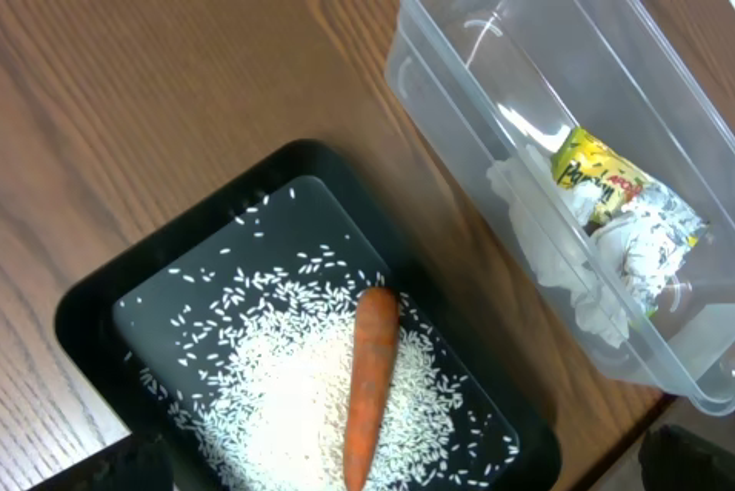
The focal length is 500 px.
**How much distance separates the camera from the carrot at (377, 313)? Answer in a sentence.**
It's about 31.3 centimetres away.

**How much distance separates the camera from the black tray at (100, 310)? Answer in a sentence.**
It's about 29.8 centimetres away.

**What's the lateral misalignment of the black tray relative to the jaws? Answer in a sentence.**
It comes to 18.1 centimetres left.

**Looking at the image, how far left or right of the fingertips is the carrot? Answer in a sentence.**
I'd say 1.6 centimetres left.

